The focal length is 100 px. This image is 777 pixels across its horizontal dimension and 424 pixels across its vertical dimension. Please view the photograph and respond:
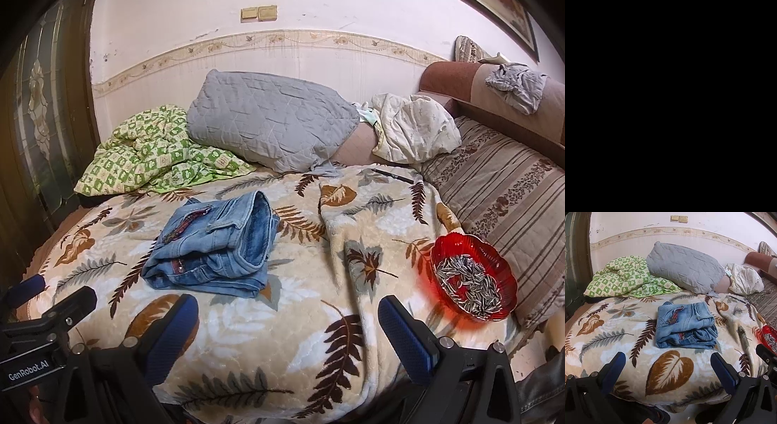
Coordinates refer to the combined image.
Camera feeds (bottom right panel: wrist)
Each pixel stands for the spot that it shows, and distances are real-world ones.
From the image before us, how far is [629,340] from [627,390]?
0.551 ft

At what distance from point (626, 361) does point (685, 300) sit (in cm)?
45.7

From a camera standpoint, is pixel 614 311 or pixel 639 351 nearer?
pixel 639 351

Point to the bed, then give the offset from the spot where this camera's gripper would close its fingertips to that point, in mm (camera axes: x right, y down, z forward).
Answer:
[619, 342], offset (-169, 39, 170)

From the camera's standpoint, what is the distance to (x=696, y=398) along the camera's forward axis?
0.20m

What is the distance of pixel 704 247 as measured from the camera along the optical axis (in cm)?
81.4

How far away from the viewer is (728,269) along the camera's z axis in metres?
0.76

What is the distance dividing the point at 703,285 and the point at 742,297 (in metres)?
0.44

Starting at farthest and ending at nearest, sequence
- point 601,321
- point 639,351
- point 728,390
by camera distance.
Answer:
1. point 601,321
2. point 639,351
3. point 728,390

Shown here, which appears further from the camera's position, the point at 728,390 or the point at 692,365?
the point at 692,365

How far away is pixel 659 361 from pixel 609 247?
1255 millimetres

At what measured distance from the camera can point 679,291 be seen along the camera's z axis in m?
0.69

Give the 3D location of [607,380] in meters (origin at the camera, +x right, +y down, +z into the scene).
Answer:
(-0.052, 0.051, 0.058)

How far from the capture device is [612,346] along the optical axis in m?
0.28

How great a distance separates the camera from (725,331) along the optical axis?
0.38 meters

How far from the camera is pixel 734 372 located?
64 millimetres

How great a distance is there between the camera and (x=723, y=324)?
41.4 cm

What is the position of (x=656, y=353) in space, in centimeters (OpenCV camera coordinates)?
(-4.3, 10.5, 28.5)
